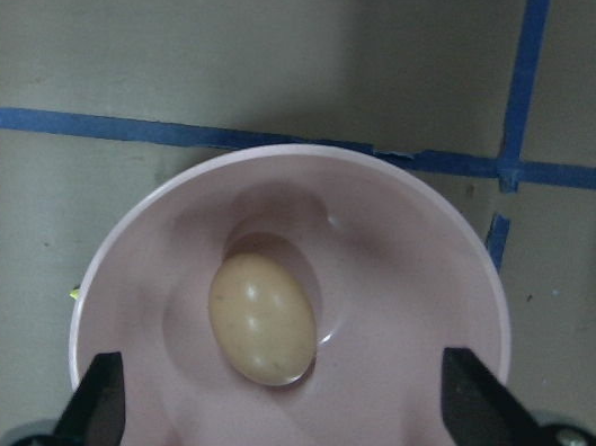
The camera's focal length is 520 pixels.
Measured at the fingertips, my distance to the egg seen at (259, 305) is 5 centimeters.
